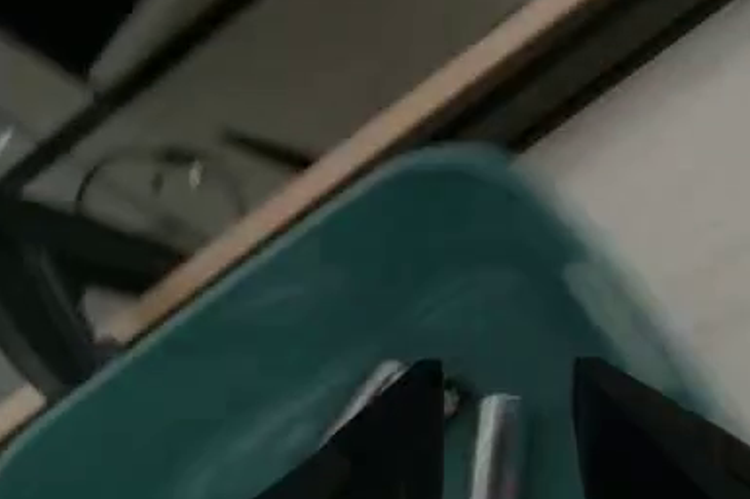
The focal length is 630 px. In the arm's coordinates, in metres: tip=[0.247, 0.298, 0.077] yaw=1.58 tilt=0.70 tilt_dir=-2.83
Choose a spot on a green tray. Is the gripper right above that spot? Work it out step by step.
Green tray: pixel (308, 349)
Where the gripper would land: (545, 418)
Error right in the picture ~ -0.063 m
Error up in the picture ~ 0.020 m
Picture right, in the arm's axes = (cos(yaw), sin(yaw)) = (cos(1.58), sin(1.58)) = (-0.009, 1.000)
Picture up, in the arm's axes = (-sin(yaw), cos(yaw)) = (-1.000, -0.009)
Move = error right * picture right + error up * picture up = -0.063 * (-0.009, 1.000) + 0.020 * (-1.000, -0.009) = (-0.019, -0.063) m
New position = tip + move = (0.247, 0.298) + (-0.019, -0.063) = (0.228, 0.235) m
Distance to move = sqrt((-0.019)**2 + (-0.063)**2) = 0.066 m
Lined up (within 0.02 m)? 0.066 >= 0.02, so no
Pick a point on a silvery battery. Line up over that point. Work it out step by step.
Silvery battery: pixel (491, 486)
Where the gripper would land: (545, 418)
Error right in the picture ~ -0.013 m
Error up in the picture ~ -0.017 m
Picture right, in the arm's axes = (cos(yaw), sin(yaw)) = (cos(1.58), sin(1.58)) = (-0.009, 1.000)
Picture up, in the arm's axes = (-sin(yaw), cos(yaw)) = (-1.000, -0.009)
Move = error right * picture right + error up * picture up = -0.013 * (-0.009, 1.000) + (-0.017) * (-1.000, -0.009) = (0.017, -0.013) m
New position = tip + move = (0.247, 0.298) + (0.017, -0.013) = (0.264, 0.285) m
Distance to move = sqrt(0.017**2 + (-0.013)**2) = 0.021 m
Lined up already (within 0.02 m)? 0.021 >= 0.02, so no
